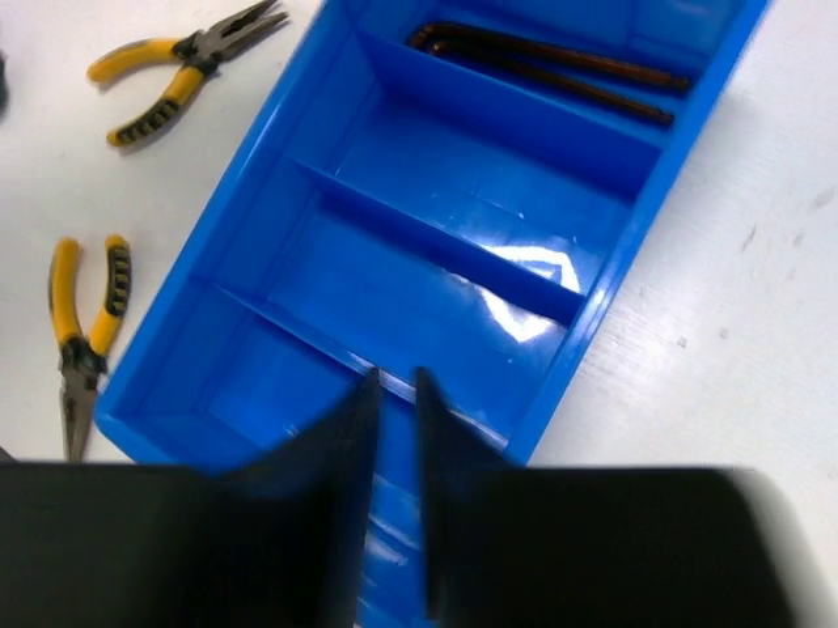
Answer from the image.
* **fingers to the blue tray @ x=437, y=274 forward along the gripper's axis:** 139 mm
* **the blue tray lateral side vs the fingertips:** Right
